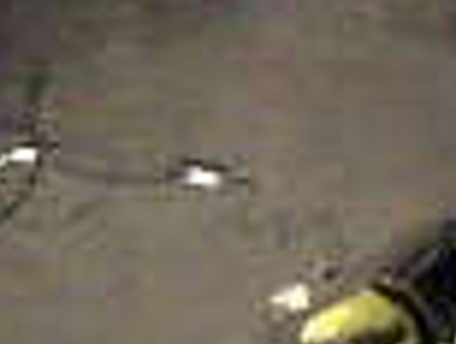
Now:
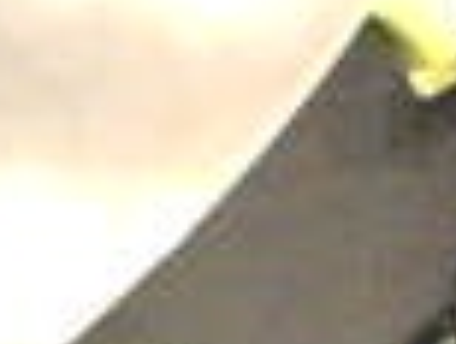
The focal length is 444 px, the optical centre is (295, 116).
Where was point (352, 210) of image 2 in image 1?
[405, 77]
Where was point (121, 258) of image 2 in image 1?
out of view
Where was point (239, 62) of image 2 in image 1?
out of view
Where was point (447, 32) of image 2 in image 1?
out of view
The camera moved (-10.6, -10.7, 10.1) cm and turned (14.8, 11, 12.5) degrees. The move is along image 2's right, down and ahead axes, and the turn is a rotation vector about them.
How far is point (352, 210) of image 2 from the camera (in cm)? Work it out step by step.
Match in image 1: (405, 77)
Lens distortion: small
Without the rotation = (405, 77) rotated by (-14.8, -11, -12.5) degrees = (320, 178)
Parallax in x = 320 - 352 = -32 px
Pixels from centre = 320 - 295 = 25 px
Depth = (focal length * move right - pixels from centre * move ahead) / parallax = (444 * (-10.6) - 25 * 10.1) / (-32) = (-4706.4 - 252.5) / (-32) = -4958.9 / (-32) = 155.0 cm
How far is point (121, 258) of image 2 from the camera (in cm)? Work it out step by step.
Match in image 1: out of view, so can't triangulate
Depth: about 12.6 cm
